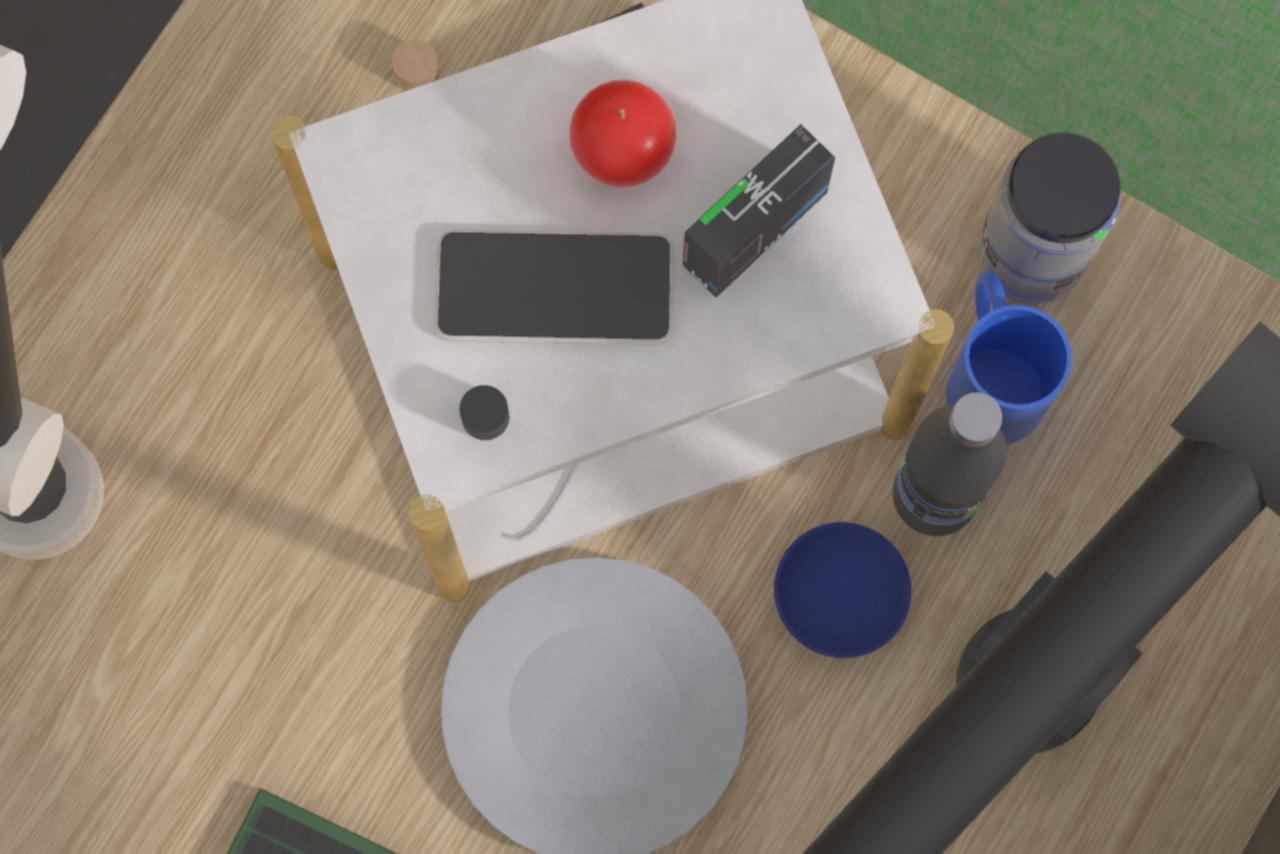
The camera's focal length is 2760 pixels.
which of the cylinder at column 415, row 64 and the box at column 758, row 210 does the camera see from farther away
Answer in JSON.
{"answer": "cylinder"}

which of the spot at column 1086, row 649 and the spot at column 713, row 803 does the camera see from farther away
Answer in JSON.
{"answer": "spot at column 713, row 803"}

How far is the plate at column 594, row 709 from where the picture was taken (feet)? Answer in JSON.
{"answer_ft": 6.1}

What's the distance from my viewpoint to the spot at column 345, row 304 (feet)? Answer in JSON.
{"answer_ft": 6.3}

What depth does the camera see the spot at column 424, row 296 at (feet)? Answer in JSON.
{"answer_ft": 5.4}

